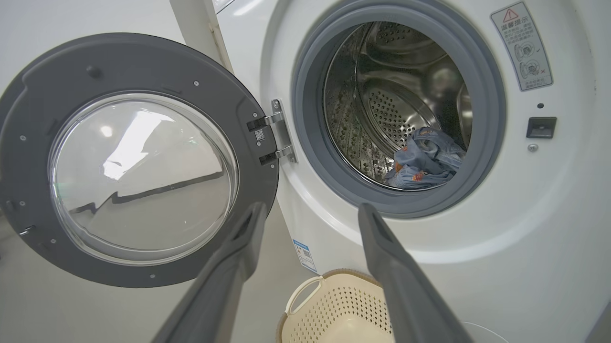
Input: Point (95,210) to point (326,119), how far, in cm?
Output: 45.2 cm
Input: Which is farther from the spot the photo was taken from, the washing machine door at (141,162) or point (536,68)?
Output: The washing machine door at (141,162)
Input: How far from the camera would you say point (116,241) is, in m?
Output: 0.406 m
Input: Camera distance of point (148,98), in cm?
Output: 36.8 cm
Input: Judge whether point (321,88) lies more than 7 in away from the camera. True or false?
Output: True
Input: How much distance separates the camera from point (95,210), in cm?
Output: 37.9 cm
